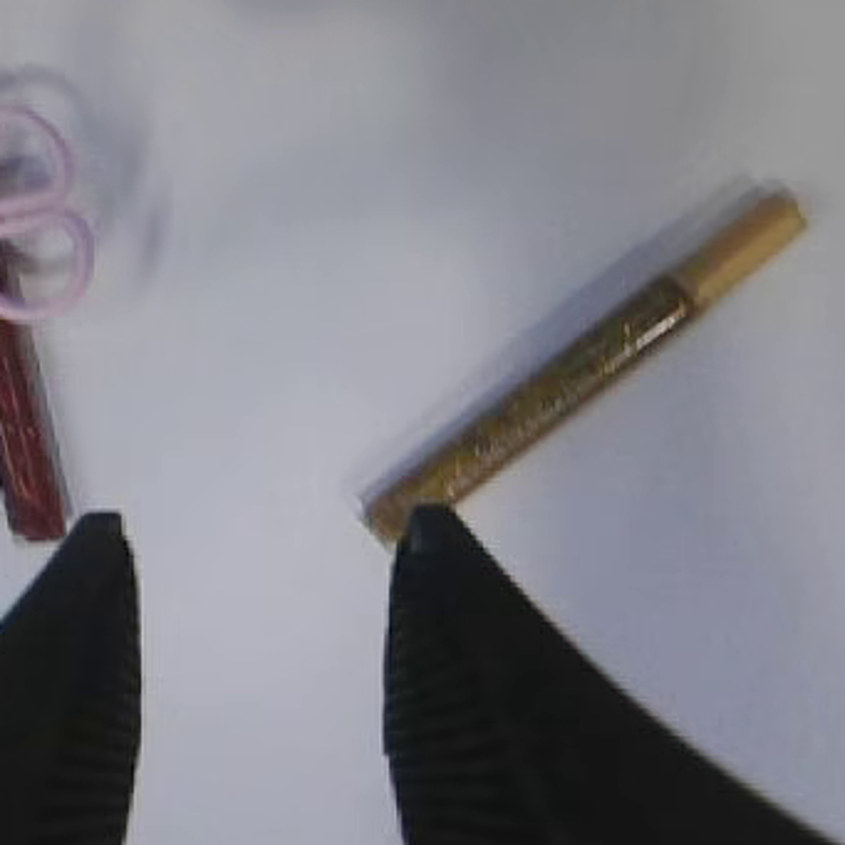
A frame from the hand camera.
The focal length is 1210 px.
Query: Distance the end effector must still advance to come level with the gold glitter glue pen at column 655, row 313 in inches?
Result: 6.4 inches
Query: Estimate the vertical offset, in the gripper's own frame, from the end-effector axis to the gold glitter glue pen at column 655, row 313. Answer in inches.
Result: Down by 2.1 inches
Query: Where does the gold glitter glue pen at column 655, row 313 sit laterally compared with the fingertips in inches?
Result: Right by 3.9 inches
